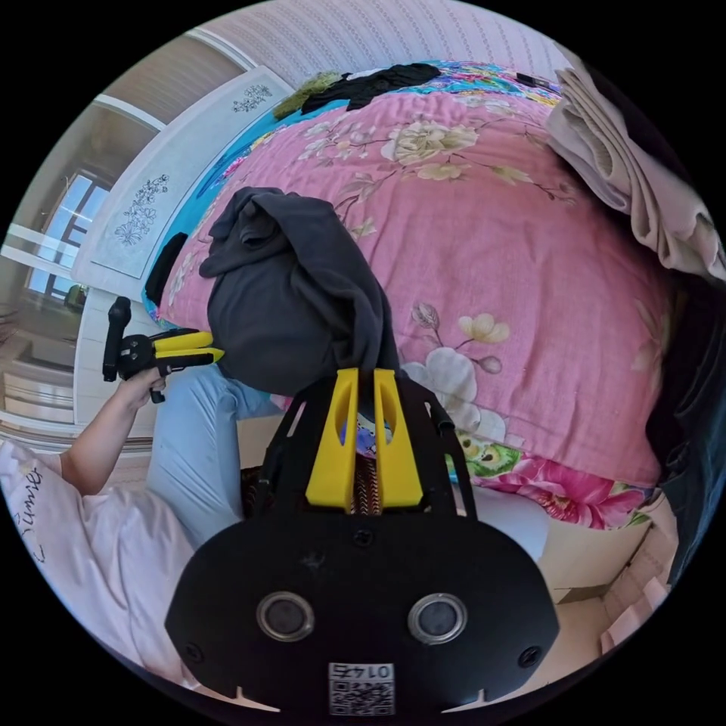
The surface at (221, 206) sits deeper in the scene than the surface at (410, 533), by 15 inches.
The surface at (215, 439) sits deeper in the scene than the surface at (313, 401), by 9 inches.
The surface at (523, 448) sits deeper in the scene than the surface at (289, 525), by 4 inches.
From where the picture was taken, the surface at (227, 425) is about 15 inches away.
